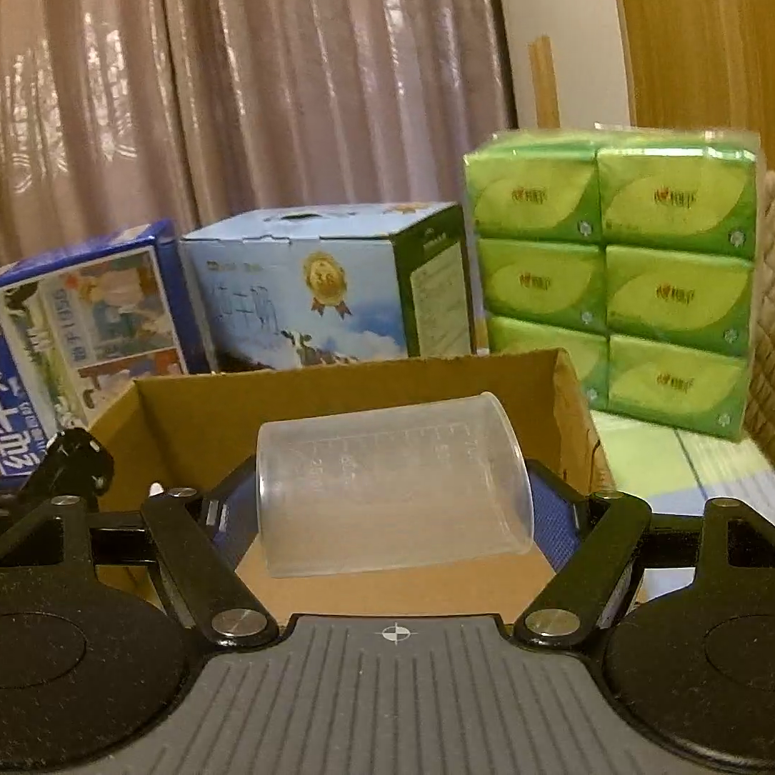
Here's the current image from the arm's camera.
real distance the frosted plastic container near x=418, y=483 to the cardboard box near x=354, y=283:
313 millimetres
the frosted plastic container max extent:
63 millimetres
nearer item, the cardboard box near x=354, y=283 vs the frosted plastic container:
the frosted plastic container
